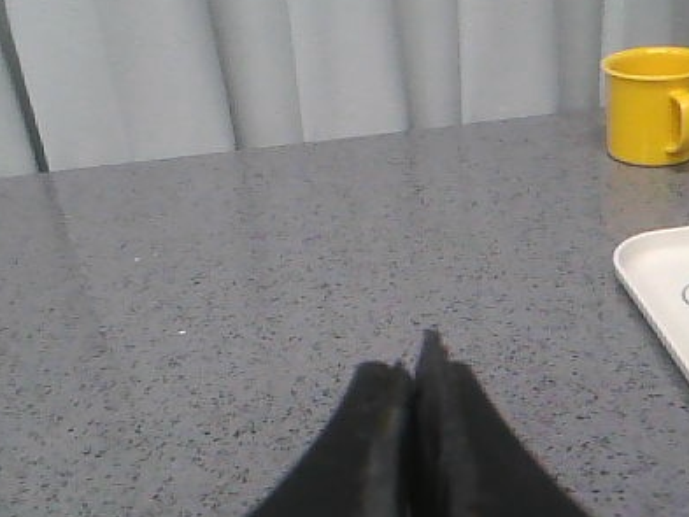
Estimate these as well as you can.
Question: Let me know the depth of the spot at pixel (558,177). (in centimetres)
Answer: Depth: 60.6 centimetres.

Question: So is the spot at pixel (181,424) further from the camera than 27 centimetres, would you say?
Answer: yes

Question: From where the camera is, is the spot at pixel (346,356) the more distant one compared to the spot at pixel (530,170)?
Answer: no

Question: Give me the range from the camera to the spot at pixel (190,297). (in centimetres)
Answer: Depth: 51.1 centimetres.

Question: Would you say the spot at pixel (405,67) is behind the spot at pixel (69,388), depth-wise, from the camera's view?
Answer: yes

